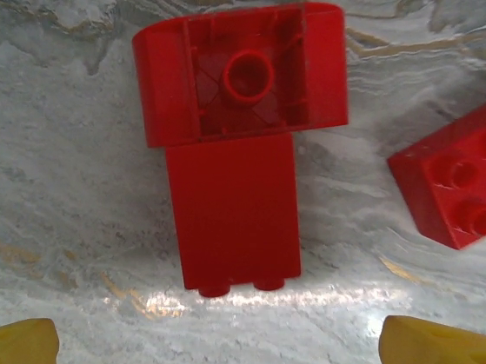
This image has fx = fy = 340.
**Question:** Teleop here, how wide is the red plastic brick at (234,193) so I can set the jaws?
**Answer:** Side to side, the width of the red plastic brick at (234,193) is about 3.1 centimetres.

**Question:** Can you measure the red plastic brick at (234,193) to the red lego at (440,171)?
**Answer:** The real-world distance between the red plastic brick at (234,193) and the red lego at (440,171) is approximately 6.2 centimetres.

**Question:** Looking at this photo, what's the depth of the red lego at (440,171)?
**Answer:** Measured from the camera, the red lego at (440,171) is 9.8 centimetres away.

